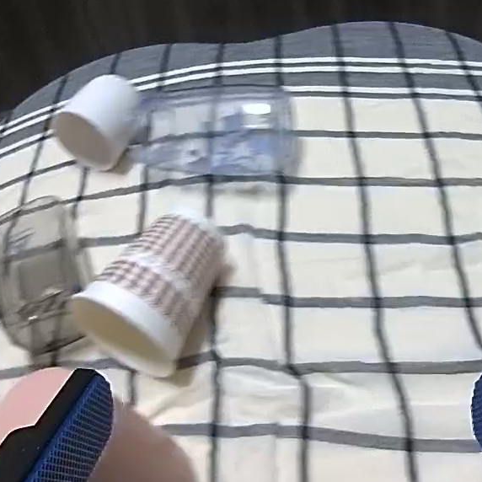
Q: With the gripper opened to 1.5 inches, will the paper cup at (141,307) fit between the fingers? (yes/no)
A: no
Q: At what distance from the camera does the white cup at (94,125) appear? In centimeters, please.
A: 38.9
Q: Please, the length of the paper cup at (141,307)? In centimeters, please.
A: 10.2
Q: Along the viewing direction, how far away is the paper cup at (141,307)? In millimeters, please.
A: 273
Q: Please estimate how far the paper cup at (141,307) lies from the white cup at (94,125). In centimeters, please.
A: 18.9
